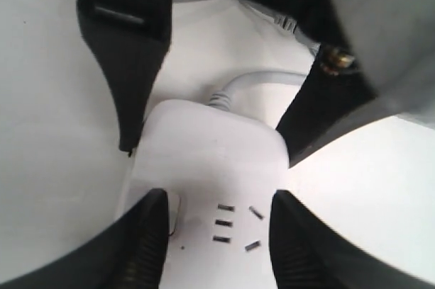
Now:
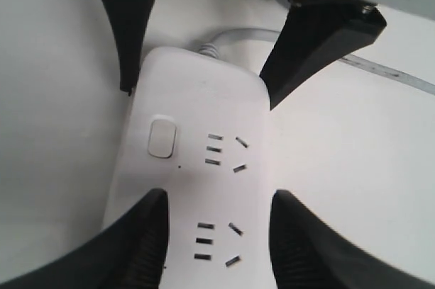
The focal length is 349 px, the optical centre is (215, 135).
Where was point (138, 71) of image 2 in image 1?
[139, 131]
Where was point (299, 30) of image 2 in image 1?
[325, 88]
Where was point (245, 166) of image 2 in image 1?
[259, 243]
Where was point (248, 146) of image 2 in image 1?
[262, 218]
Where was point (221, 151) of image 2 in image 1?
[231, 225]
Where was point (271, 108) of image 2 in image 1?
[290, 167]
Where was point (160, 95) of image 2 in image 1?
[163, 158]
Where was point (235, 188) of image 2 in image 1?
[247, 270]
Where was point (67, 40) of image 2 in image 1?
[65, 88]
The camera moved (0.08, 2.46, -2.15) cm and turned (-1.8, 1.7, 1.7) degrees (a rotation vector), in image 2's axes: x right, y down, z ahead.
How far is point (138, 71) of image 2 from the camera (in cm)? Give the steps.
Match in image 1: (139, 131)
Lens distortion: small
Corrected for the turn = (139, 131) rotated by (1.8, -1.7, -1.7) degrees = (128, 122)
Shift in y = 122 − 71 = 51 px
Pixels from centre = 122 − 135 = -13 px
Depth = (focal length × move down − pixels from centre × move ahead) ÷ shift = (349 × 2.46 − (-13) × (-2.15)) ÷ 51 = (858.54 − 27.95) ÷ 51 = 830.59 ÷ 51 = 16.3 cm
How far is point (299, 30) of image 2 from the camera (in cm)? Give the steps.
Match in image 1: (325, 88)
Lens distortion: small
Corrected for the turn = (325, 88) rotated by (1.8, -1.7, -1.7) degrees = (313, 74)
Shift in y = 74 − 30 = 44 px
Pixels from centre = 74 − 135 = -61 px
Depth = (focal length × move down − pixels from centre × move ahead) ÷ shift = (349 × 2.46 − (-61) × (-2.15)) ÷ 44 = (858.54 − 131.15) ÷ 44 = 727.39 ÷ 44 = 16.5 cm
